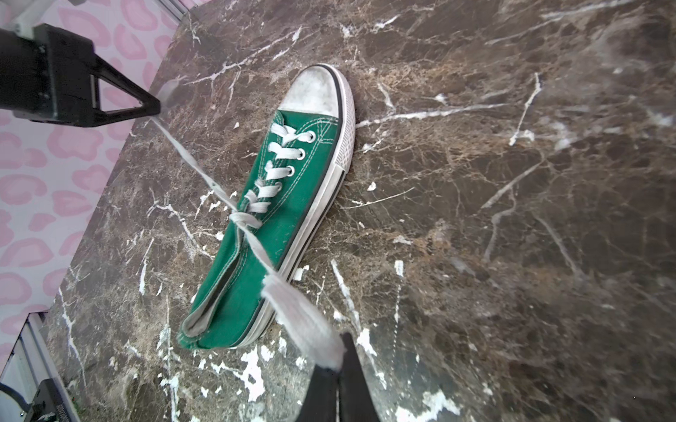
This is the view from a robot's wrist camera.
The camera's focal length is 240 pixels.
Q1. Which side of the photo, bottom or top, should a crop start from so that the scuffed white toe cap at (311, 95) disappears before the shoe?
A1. Top.

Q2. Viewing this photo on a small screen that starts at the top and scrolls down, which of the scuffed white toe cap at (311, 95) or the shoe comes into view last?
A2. The shoe.

